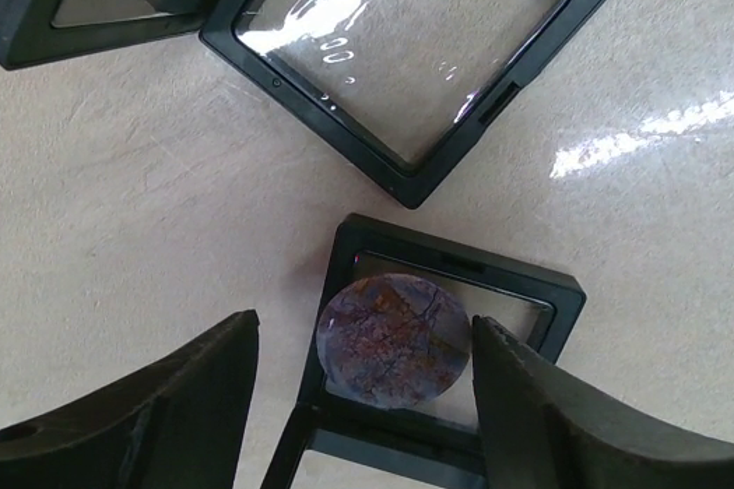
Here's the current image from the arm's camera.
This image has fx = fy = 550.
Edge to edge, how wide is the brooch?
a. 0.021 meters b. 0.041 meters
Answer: b. 0.041 meters
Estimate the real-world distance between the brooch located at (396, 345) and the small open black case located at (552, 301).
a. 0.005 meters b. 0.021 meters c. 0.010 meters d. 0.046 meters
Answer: d. 0.046 meters
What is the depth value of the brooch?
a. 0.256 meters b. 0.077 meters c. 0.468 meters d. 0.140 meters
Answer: d. 0.140 meters
